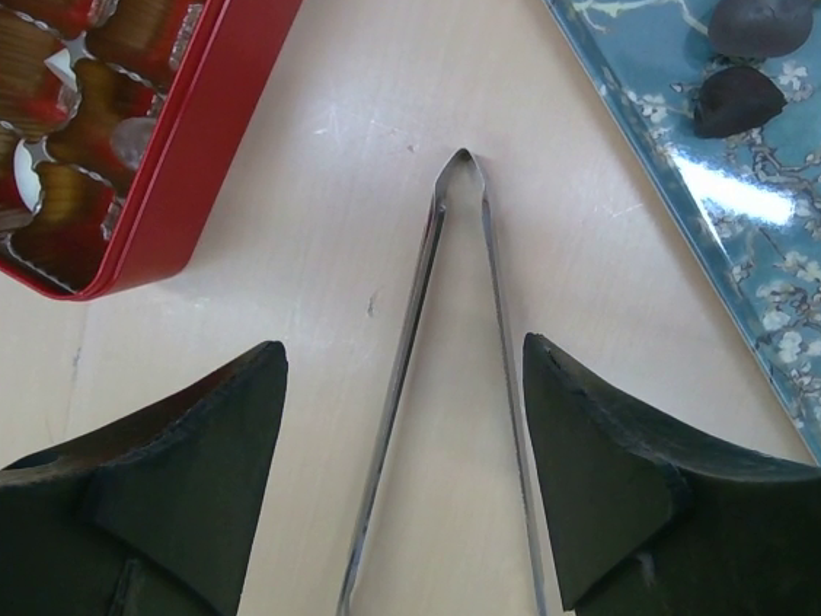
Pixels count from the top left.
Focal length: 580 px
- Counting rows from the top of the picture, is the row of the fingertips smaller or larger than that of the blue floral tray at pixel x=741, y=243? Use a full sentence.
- The row number is larger for the fingertips.
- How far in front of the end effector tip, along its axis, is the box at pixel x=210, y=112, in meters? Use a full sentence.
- Depth-wise, along the approach, the box at pixel x=210, y=112 lies in front of the fingers by 0.111 m.
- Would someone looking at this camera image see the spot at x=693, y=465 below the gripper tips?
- Yes.
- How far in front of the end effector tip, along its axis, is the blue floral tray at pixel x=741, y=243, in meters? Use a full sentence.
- Depth-wise, along the approach, the blue floral tray at pixel x=741, y=243 lies in front of the fingers by 0.075 m.
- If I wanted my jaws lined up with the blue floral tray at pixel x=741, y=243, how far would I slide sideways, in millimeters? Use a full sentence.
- Taken left-right from the claw, the blue floral tray at pixel x=741, y=243 is located 133 mm to the right.
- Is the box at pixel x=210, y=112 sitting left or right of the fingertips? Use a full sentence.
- The lateral correction needed for the box at pixel x=210, y=112 is to the left.
